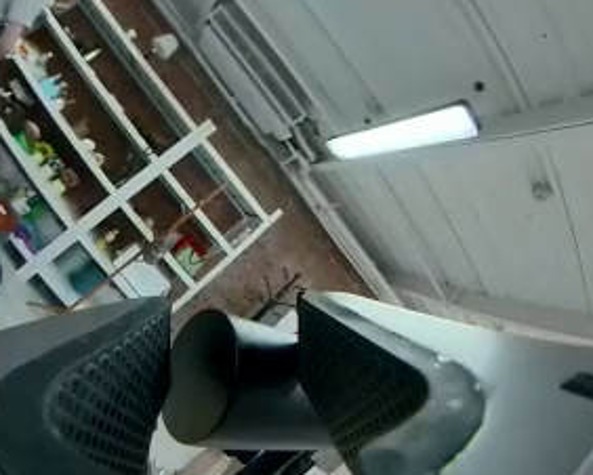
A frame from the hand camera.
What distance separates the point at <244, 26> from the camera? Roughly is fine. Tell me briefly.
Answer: About 7 ft.
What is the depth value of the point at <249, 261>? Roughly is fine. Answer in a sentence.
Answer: It's 11 ft away.
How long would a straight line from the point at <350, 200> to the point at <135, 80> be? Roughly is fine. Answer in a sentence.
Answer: That's roughly 8 ft.
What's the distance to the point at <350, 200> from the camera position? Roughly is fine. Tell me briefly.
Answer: Estimated at 12 ft.
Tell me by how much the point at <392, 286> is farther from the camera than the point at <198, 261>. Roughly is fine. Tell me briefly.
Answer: By about 5 ft.
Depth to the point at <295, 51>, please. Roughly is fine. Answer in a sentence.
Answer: It's 8 ft away.
